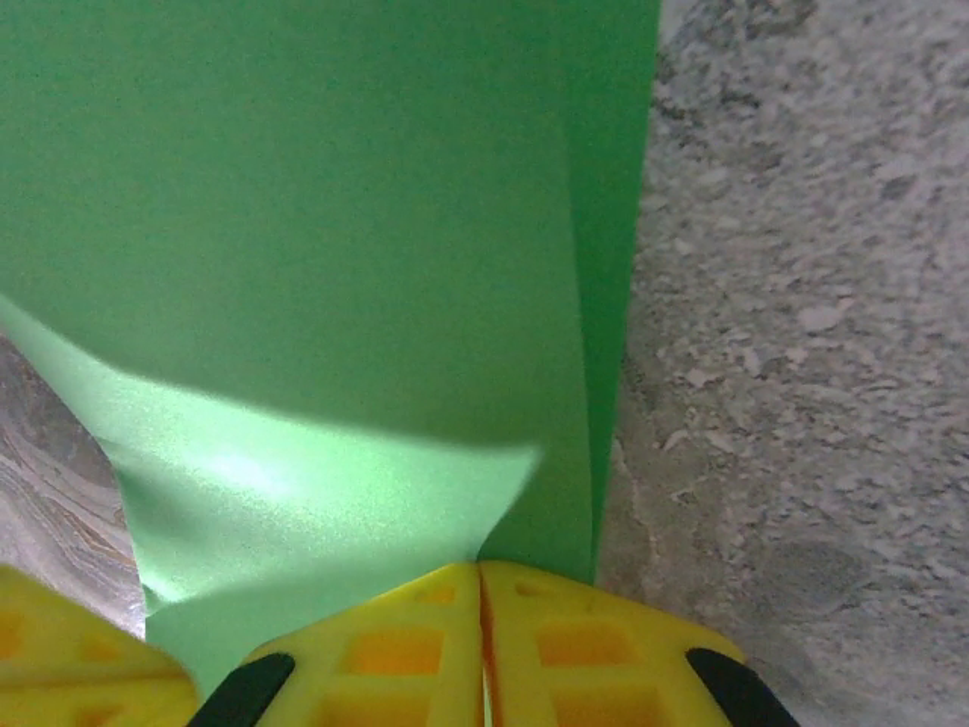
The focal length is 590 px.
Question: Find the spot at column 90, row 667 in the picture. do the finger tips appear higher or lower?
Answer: Higher

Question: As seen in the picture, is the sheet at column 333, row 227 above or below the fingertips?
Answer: Above

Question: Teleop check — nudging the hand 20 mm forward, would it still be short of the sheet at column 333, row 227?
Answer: No

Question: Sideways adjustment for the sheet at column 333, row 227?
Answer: Left by 21 mm

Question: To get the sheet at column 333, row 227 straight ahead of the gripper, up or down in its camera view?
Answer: Up

